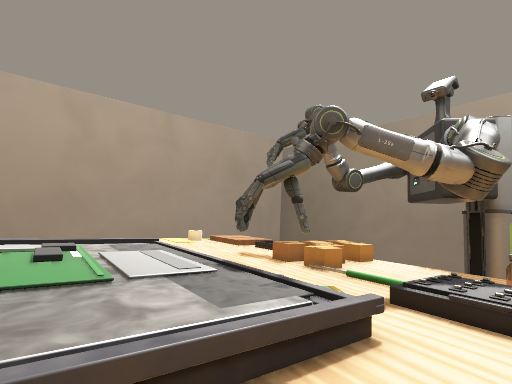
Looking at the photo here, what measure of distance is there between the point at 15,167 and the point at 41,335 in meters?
2.10

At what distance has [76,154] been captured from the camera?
2.01 metres

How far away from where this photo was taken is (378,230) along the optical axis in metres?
2.41

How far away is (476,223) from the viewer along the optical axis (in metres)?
1.17

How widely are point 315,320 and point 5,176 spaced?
220.5 centimetres

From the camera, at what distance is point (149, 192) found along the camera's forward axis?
2286 millimetres

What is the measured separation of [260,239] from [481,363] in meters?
1.15

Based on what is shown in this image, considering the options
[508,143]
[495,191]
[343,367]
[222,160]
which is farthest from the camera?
[222,160]

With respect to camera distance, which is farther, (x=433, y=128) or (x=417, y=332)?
(x=433, y=128)

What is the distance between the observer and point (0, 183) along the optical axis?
5.800 ft

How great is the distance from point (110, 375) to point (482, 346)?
1.209 feet

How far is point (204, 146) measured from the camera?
2.59m

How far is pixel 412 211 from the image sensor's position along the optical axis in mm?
2203

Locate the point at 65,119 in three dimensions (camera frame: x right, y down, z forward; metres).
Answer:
(-1.294, -0.492, 1.980)

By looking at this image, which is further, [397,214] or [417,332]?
[397,214]

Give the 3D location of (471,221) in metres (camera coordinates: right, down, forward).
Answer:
(0.890, 0.122, 1.203)

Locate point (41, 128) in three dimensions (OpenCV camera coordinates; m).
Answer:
(-1.398, -0.414, 1.899)

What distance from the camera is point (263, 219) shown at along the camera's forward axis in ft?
9.63

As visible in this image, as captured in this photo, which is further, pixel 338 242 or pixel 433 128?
pixel 433 128

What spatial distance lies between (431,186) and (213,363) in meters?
1.16

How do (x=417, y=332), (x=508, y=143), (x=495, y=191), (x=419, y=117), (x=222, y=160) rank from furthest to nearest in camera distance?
(x=222, y=160)
(x=419, y=117)
(x=508, y=143)
(x=495, y=191)
(x=417, y=332)

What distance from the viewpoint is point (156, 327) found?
0.24 metres

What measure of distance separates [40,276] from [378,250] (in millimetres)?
2425
